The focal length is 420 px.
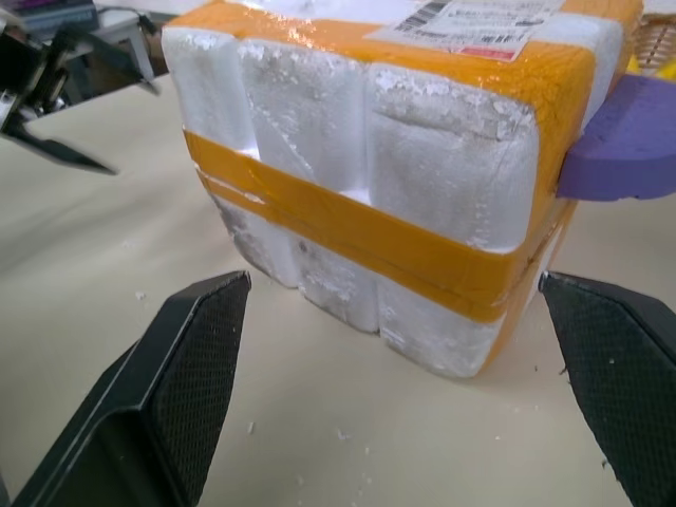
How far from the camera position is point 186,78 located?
24.2cm

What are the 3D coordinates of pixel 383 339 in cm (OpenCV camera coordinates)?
(3.5, 5.9, 28.5)

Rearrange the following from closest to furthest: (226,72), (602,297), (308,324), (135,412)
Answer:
(135,412)
(602,297)
(226,72)
(308,324)

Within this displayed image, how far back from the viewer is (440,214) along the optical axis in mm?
174

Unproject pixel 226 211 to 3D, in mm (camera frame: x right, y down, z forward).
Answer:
(-81, -31, 318)

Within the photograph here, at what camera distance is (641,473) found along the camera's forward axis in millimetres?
67

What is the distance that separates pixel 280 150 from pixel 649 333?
0.19m

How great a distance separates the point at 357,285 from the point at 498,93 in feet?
0.51

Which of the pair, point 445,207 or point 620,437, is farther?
point 445,207

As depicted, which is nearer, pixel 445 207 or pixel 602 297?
pixel 602 297

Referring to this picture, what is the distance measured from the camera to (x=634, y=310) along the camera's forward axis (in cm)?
7.2

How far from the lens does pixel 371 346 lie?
0.29m

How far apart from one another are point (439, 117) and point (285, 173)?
11.0 centimetres

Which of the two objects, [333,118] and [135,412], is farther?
[333,118]

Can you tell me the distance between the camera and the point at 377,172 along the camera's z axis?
185mm

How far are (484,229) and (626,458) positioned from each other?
106 mm

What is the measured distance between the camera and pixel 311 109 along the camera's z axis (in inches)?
7.49

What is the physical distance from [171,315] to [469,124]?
0.11 metres

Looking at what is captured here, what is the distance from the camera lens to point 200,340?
0.07 metres

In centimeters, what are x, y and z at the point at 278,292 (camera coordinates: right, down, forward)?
(-4.5, 3.2, 34.2)

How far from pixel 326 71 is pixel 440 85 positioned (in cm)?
5.3

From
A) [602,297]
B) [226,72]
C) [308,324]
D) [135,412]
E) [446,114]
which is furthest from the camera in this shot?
[308,324]

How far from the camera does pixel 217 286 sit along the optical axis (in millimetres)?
82
